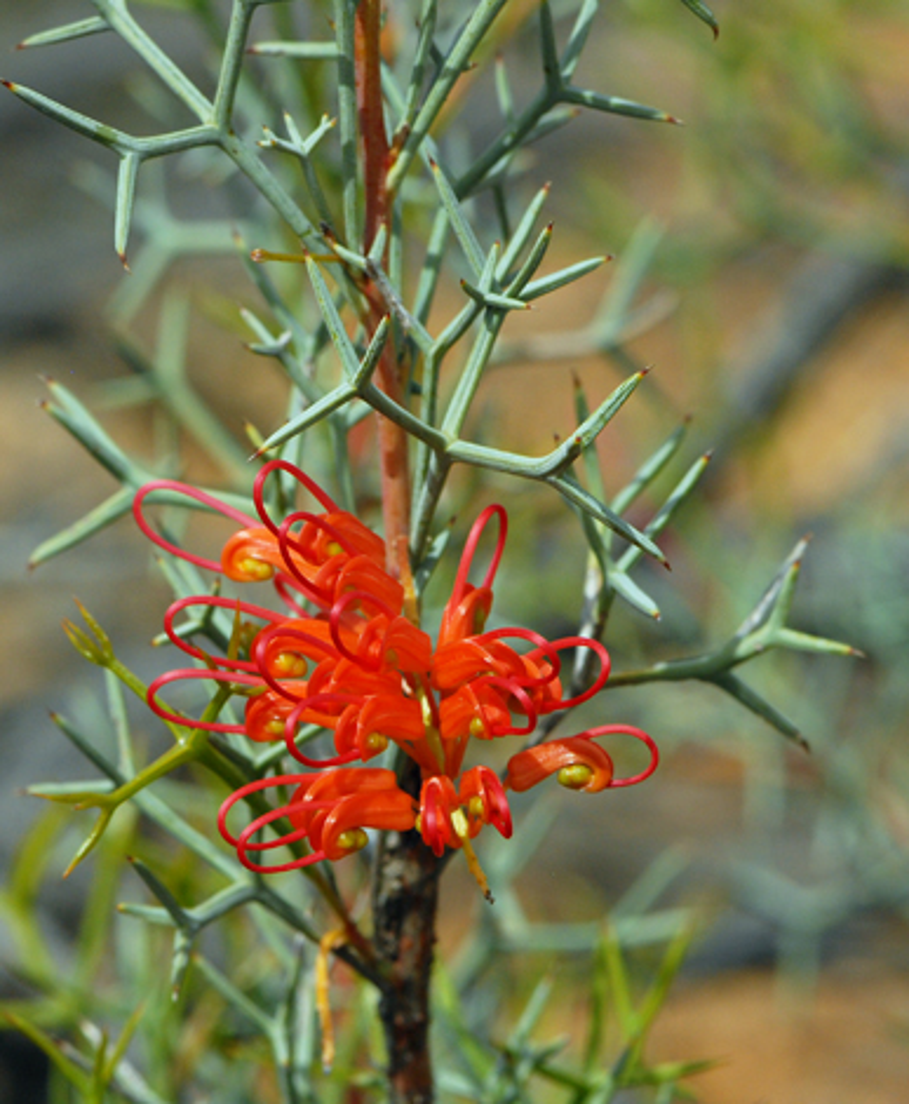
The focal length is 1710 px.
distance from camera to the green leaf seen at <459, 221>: 5.9 inches
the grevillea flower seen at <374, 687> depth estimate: 6.0 inches
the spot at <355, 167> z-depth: 6.2 inches
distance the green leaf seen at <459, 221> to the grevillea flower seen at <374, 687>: 1.7 inches
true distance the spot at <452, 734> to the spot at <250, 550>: 1.0 inches
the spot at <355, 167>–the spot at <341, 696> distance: 1.9 inches
